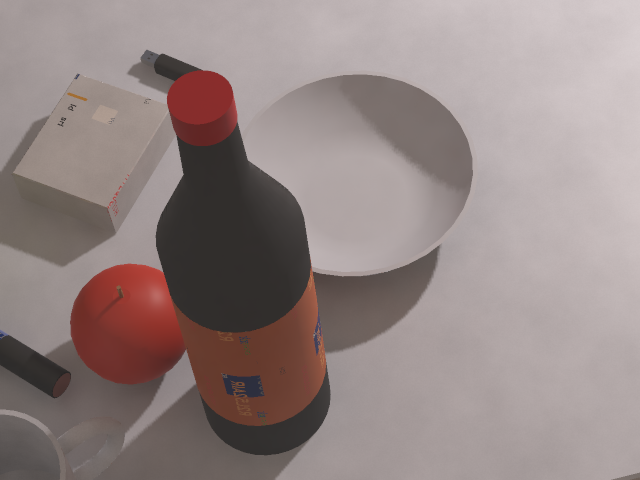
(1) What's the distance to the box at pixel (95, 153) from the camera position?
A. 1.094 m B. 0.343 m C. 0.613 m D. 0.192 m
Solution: A. 1.094 m
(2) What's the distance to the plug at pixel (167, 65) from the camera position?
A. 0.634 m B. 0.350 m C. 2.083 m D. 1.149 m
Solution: D. 1.149 m
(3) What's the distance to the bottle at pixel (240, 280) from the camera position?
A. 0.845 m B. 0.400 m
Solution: A. 0.845 m
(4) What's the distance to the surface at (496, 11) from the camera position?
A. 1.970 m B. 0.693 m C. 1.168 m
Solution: C. 1.168 m
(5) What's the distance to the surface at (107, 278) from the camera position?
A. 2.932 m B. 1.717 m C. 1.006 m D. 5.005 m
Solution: C. 1.006 m
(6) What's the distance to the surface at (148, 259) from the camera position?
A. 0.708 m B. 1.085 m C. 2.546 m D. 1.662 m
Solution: B. 1.085 m
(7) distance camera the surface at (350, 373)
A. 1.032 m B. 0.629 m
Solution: A. 1.032 m
